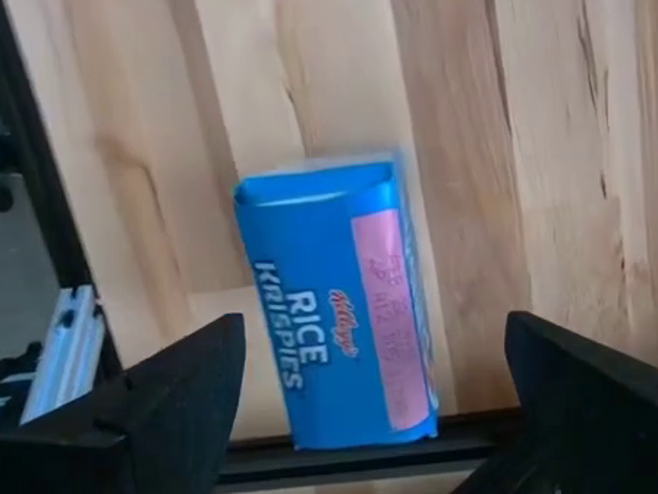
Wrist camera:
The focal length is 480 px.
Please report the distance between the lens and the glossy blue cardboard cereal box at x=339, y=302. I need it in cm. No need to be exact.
Around 11 centimeters.
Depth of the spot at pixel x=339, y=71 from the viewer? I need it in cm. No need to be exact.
Around 22 centimeters.
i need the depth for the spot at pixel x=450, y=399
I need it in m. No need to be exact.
Around 0.25 meters.
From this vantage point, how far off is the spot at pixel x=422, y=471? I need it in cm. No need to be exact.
Around 24 centimeters.
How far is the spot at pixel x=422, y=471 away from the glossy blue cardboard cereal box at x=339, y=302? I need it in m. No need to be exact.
Around 0.17 meters.
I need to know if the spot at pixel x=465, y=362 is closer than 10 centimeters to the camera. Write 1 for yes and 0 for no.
0
